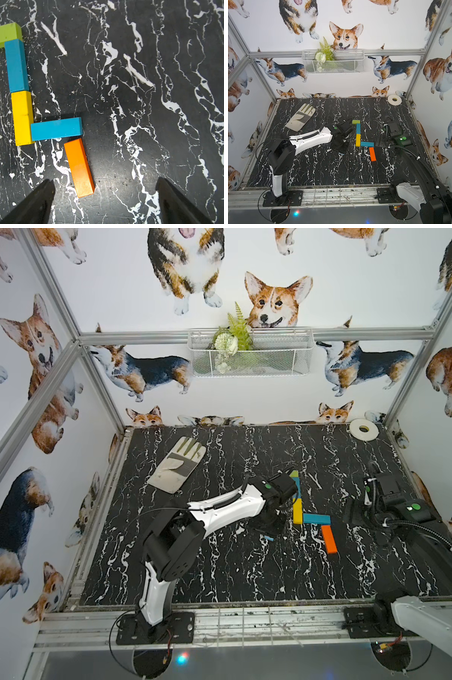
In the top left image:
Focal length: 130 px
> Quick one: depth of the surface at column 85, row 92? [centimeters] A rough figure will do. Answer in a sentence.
In this image, the depth of the surface at column 85, row 92 is roughly 23 centimeters.
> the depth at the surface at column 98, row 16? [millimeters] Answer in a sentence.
The depth of the surface at column 98, row 16 is 232 millimeters.
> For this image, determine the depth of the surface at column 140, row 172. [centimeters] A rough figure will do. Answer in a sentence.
In this image, the depth of the surface at column 140, row 172 is roughly 22 centimeters.
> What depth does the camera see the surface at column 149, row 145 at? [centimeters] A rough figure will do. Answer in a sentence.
Measured from the camera, the surface at column 149, row 145 is 22 centimeters away.
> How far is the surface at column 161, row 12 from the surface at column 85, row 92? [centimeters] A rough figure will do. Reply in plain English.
Straight-line distance, the surface at column 161, row 12 to the surface at column 85, row 92: 19 centimeters.
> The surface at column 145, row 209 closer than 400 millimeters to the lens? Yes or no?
Yes
